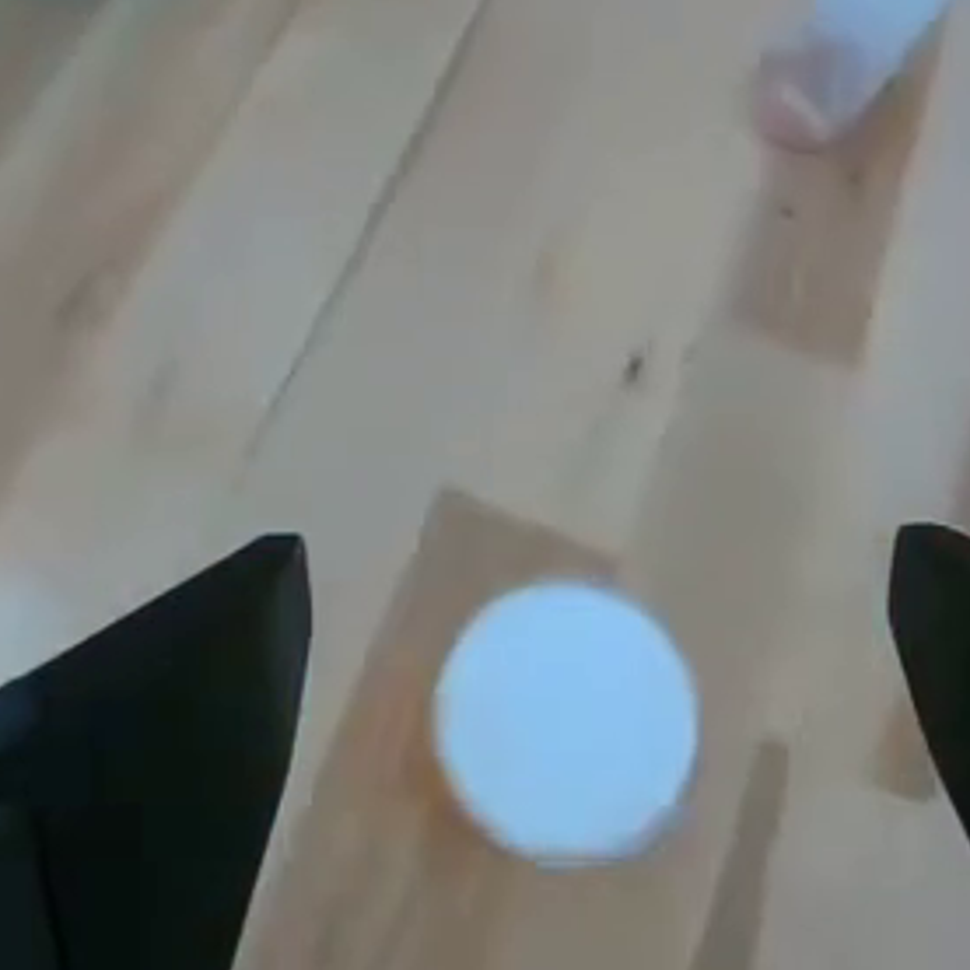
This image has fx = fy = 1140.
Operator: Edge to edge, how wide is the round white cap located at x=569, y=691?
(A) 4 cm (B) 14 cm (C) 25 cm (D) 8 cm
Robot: A
